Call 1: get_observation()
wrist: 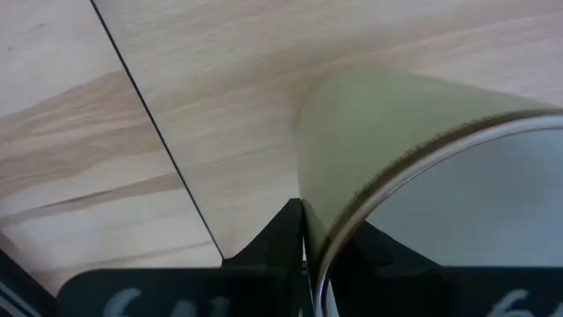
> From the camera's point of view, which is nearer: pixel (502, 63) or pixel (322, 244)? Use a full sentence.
In this photo, of pixel (502, 63) and pixel (322, 244), the one closer to the camera is pixel (322, 244).
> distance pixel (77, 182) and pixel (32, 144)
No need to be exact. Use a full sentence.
The vector from pixel (77, 182) to pixel (32, 144) has a length of 4 cm.
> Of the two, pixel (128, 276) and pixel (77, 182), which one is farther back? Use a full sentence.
For pixel (128, 276) versus pixel (77, 182), the deeper object is pixel (77, 182).
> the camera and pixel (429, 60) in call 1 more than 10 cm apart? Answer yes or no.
Yes.
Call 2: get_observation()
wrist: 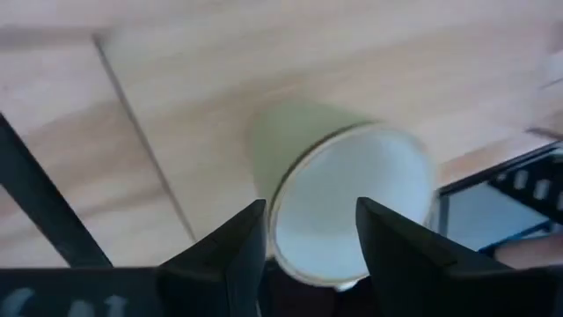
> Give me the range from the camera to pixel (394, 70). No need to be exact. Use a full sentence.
Pixel (394, 70) sits 31 cm from the camera.
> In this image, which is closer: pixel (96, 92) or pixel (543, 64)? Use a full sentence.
In the comparison between pixel (96, 92) and pixel (543, 64), the closer to the camera is pixel (96, 92).
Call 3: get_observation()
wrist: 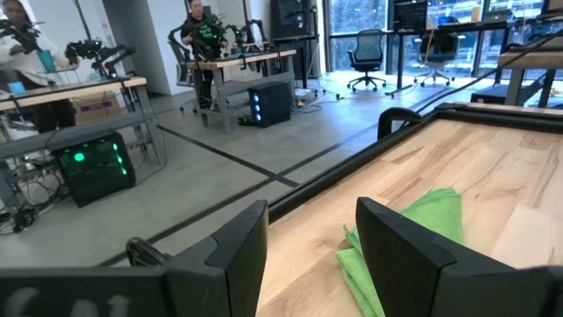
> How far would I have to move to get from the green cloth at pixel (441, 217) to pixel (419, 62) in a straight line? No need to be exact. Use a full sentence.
Pixel (419, 62) lies at a distance from the green cloth at pixel (441, 217) of about 476 cm.
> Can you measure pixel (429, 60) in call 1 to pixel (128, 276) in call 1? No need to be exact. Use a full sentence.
distance from pixel (429, 60) in call 1 to pixel (128, 276) in call 1 is roughly 24 cm
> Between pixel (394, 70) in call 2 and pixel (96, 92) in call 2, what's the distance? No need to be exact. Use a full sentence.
The estimated distance from pixel (96, 92) in call 2 to pixel (394, 70) in call 2 is 29 cm.
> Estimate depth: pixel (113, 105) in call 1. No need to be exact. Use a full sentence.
The estimated depth of pixel (113, 105) in call 1 from the camera is 20 cm.
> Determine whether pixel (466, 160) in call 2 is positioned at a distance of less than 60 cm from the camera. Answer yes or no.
Yes.
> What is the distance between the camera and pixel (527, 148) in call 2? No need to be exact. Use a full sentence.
Along the camera's viewing axis, pixel (527, 148) in call 2 is 44 cm out.
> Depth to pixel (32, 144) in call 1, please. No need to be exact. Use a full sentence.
The z-distance from the camera to pixel (32, 144) in call 1 is 21 cm.
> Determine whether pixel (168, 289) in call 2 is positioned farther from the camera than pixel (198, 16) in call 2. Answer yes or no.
No.
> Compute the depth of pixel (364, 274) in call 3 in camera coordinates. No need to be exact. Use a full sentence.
In camera coordinates, pixel (364, 274) in call 3 has a depth of 28 cm.
